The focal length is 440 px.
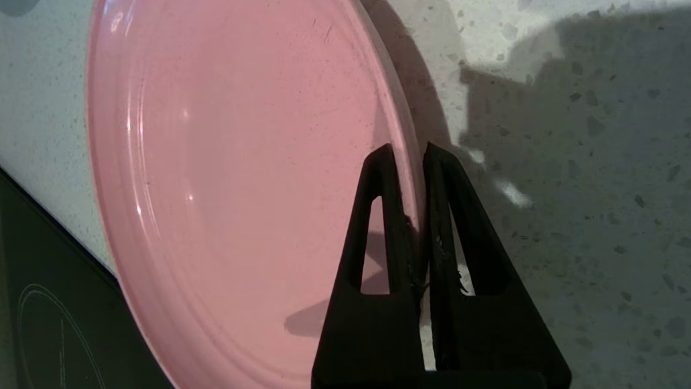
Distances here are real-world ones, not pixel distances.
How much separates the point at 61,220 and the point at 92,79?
0.184m

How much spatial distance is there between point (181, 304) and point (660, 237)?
0.217 metres

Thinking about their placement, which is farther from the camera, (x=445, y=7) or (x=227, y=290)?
(x=227, y=290)

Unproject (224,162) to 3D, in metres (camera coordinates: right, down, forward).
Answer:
(-0.055, -0.015, 0.202)

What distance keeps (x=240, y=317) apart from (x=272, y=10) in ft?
0.456

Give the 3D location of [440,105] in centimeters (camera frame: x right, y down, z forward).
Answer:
(2.9, -2.7, 13.2)

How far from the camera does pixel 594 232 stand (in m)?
0.111

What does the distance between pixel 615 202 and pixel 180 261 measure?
205mm

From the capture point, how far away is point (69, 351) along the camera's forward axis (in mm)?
388

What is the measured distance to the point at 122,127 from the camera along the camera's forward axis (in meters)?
0.239

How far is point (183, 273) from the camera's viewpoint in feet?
0.772

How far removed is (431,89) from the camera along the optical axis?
0.133m

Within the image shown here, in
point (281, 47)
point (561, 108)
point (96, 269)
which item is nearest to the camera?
point (561, 108)

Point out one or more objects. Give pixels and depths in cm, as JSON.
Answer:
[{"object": "salmon-pink plate", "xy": [237, 157], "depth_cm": 19.6}]

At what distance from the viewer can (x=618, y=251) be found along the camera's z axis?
0.108 metres

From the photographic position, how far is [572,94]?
4.25 inches

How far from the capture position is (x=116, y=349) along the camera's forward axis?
1.050 ft

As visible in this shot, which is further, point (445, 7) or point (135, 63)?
point (135, 63)
